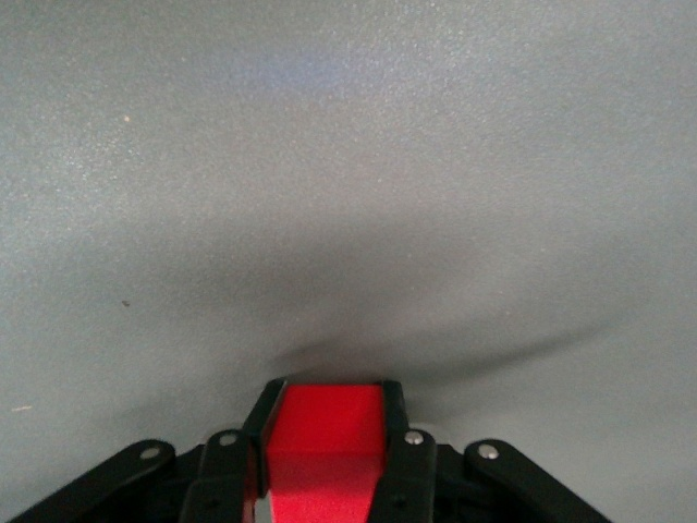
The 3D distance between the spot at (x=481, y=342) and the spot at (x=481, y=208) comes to forty-six millimetres.
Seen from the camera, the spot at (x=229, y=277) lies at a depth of one hundred thirty-six millimetres.
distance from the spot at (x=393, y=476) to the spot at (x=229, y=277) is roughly seventy-eight millimetres
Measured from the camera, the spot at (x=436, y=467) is one hundred six millimetres away.
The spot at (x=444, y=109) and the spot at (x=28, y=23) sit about one hundred nineteen millimetres from each other.
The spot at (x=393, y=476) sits ninety-four millimetres from the camera.
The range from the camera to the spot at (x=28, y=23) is one hundred sixteen millimetres.
